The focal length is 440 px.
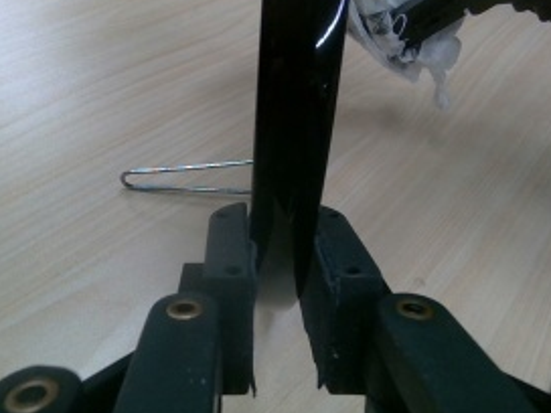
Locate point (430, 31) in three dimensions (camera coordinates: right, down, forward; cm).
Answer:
(8.1, -9.3, 24.3)

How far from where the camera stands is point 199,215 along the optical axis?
22.9 centimetres

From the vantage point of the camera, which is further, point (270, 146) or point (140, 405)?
point (270, 146)

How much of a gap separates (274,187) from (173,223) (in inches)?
5.83

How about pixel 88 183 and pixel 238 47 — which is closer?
pixel 88 183

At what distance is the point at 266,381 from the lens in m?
0.19

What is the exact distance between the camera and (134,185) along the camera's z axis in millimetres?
229

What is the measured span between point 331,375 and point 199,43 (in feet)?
0.95

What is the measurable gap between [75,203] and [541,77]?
1.317 feet

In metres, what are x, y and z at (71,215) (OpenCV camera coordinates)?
(-0.101, 0.004, 0.209)

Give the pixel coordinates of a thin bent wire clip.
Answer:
(181, 177)

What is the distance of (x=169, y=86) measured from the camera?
283mm

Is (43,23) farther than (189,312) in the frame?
Yes

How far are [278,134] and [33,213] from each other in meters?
0.17

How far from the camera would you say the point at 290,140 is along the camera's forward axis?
0.262 ft

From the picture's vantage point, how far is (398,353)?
6.4 centimetres

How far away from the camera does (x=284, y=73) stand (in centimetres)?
7.6

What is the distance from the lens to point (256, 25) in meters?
0.35
